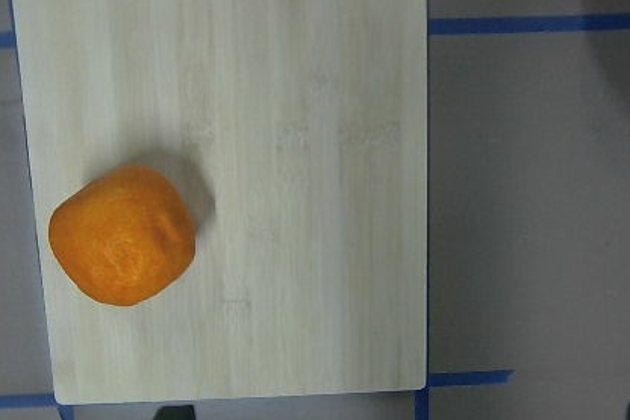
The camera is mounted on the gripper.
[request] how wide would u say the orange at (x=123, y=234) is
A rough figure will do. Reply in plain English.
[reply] The real-world width of the orange at (x=123, y=234) is close to 6 cm.
